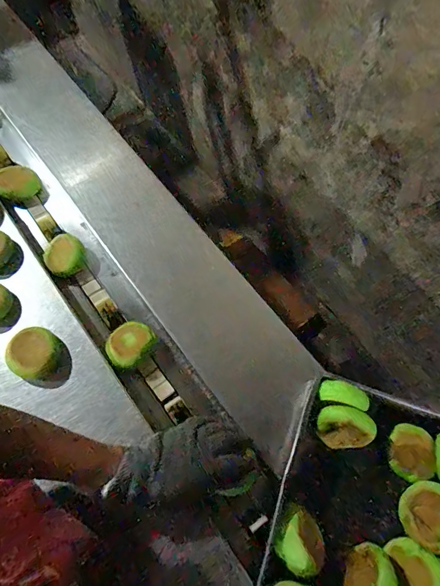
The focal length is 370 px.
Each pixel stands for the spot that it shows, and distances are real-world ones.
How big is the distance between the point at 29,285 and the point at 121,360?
20.1 centimetres

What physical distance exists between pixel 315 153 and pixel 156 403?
2.934 ft

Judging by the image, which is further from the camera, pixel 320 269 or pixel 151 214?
pixel 320 269

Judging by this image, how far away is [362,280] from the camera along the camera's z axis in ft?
4.04

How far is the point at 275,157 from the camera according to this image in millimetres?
1276

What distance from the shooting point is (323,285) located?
1383 mm

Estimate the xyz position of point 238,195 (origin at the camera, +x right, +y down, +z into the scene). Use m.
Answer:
(0.080, -0.414, 1.577)

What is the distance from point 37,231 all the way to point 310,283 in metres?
0.99

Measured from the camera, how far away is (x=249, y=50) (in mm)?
1169

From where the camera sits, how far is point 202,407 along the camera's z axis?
0.61 metres

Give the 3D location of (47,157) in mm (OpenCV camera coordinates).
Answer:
(-381, -300, 820)

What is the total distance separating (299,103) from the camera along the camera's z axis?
1081 mm

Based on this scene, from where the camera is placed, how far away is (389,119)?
2.884ft

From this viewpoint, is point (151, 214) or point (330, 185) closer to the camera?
point (151, 214)

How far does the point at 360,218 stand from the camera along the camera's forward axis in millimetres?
1104

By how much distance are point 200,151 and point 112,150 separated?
88.5 centimetres

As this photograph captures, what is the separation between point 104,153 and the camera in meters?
0.79

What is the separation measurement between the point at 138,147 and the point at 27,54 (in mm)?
1044

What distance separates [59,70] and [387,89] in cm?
73.5

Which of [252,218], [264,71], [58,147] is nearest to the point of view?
[58,147]

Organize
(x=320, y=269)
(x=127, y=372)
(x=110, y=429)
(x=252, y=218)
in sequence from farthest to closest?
(x=252, y=218)
(x=320, y=269)
(x=127, y=372)
(x=110, y=429)

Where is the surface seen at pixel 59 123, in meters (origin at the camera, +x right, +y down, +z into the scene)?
(-0.354, -0.376, 0.818)
